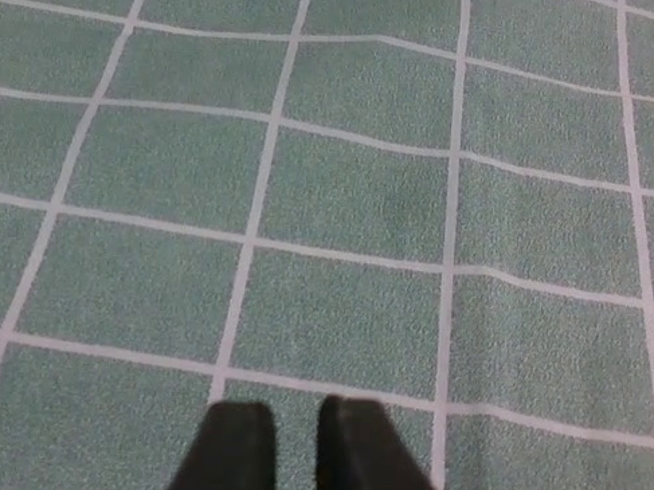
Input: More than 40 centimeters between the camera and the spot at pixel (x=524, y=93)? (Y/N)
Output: N
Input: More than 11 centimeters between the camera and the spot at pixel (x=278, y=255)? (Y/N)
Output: Y
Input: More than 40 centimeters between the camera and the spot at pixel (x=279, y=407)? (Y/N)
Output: N
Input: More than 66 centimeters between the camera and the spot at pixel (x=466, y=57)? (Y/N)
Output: N
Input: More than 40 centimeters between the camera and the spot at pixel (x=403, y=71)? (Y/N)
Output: N
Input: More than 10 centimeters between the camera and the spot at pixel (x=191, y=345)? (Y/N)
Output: Y
